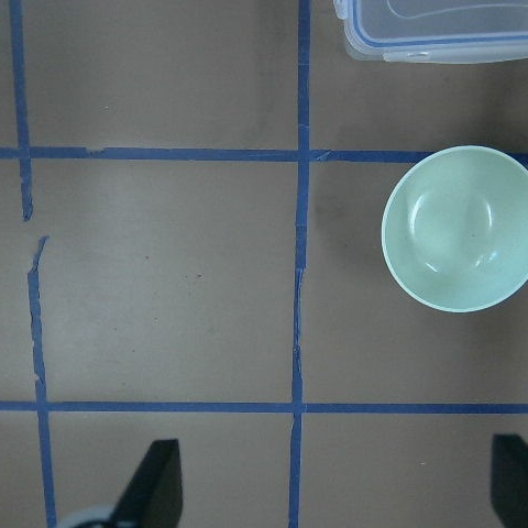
Along the gripper's pointing direction, would the green bowl at <464, 217> lie beyond a 0.7 metres advance? Return JSON. Answer: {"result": false}
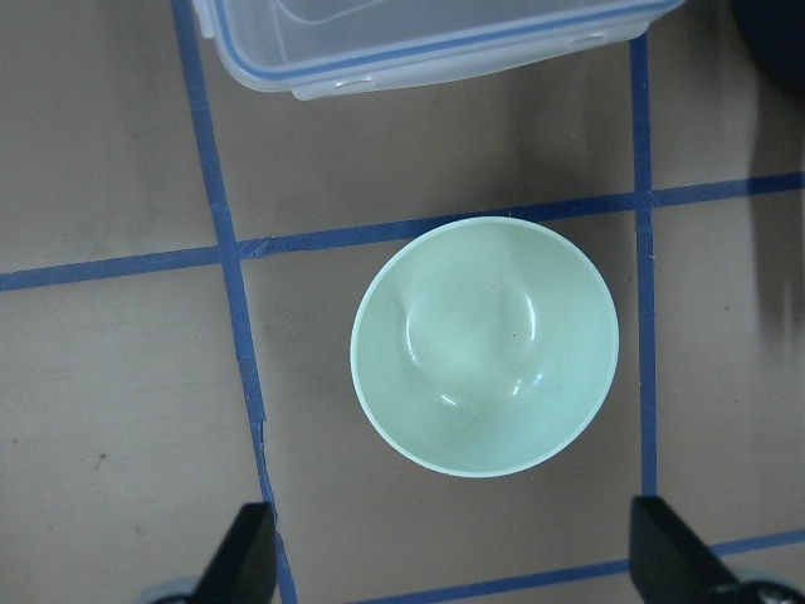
Along the gripper's pointing direction, would the green bowl at <484, 346> lie beyond a 0.1 metres advance? Return JSON. Answer: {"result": true}
